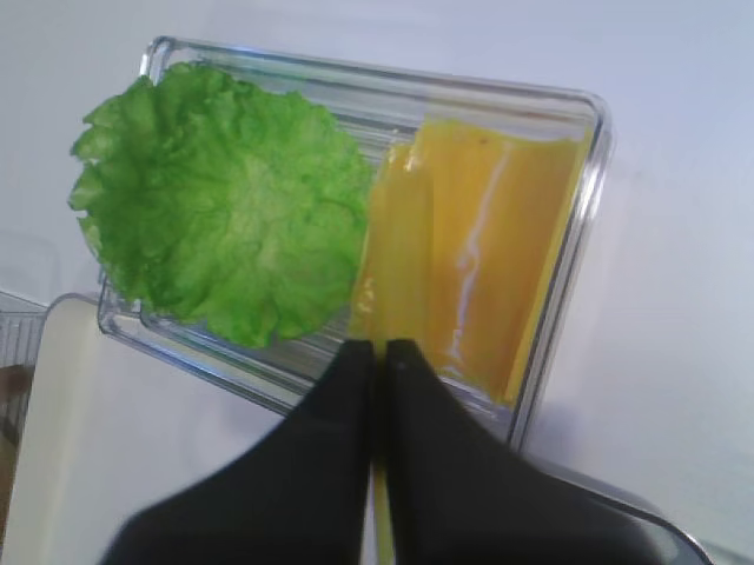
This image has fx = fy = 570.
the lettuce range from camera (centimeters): 27
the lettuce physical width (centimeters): 12
